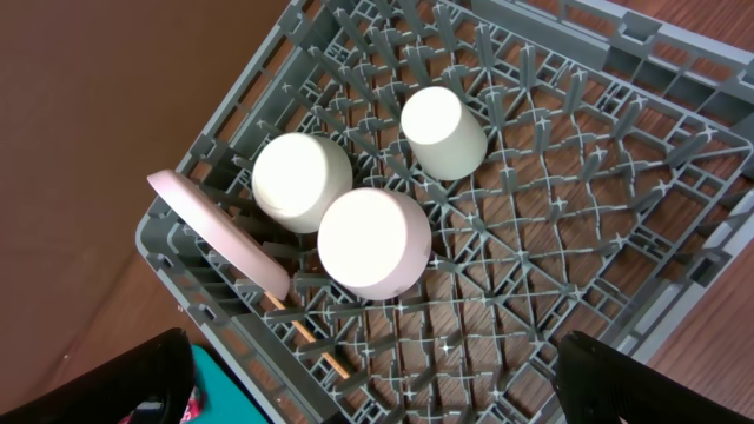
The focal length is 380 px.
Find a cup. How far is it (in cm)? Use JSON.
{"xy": [443, 131], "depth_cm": 33.9}
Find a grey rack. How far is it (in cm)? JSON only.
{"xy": [672, 116], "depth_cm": 36.6}
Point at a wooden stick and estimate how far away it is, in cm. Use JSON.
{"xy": [302, 329], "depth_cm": 45.6}
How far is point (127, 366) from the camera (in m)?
0.072
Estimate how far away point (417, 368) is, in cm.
41.4
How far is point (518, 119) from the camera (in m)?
0.416
